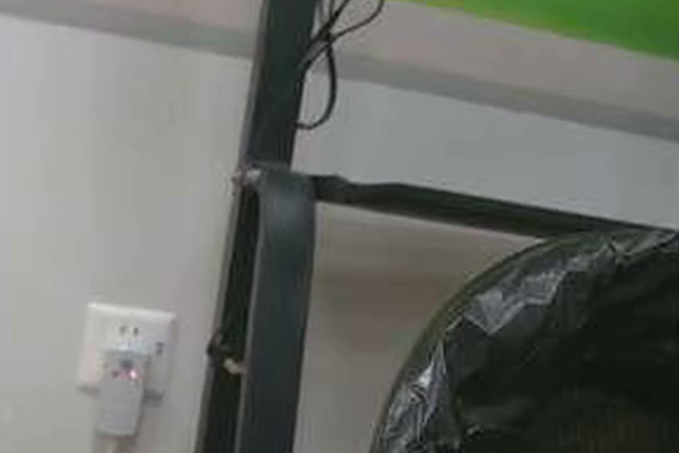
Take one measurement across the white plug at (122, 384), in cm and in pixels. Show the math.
Real span ≈ 8.3 cm
Endpoints: (114, 434), (128, 351)
Apparent span = √((128 - 114)² + (434 - 351)²) = 84 px
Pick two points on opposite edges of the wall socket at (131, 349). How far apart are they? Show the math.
Real span ≈ 8.5 cm
Endpoints: (83, 343), (170, 355)
Apparent span = √((170 - 83)² + (355 - 343)²) = 88 px
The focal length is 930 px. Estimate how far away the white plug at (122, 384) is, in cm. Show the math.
Distance from the camera = focal length × real span / apparent span = 930 × 8.3 / 84 = 91.9 cm
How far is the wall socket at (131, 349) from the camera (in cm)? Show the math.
Distance from the camera = focal length × real span / apparent span = 930 × 8.5 / 88 = 89.8 cm
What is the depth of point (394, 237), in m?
0.967
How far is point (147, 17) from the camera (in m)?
0.881
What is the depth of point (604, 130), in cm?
100.2
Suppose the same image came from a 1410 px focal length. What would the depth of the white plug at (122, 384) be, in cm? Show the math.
Distance from the camera = focal length × real span / apparent span = 1410 × 8.3 / 84 = 139.3 cm
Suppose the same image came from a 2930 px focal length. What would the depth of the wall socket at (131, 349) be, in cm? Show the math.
Distance from the camera = focal length × real span / apparent span = 2930 × 8.5 / 88 = 283.0 cm
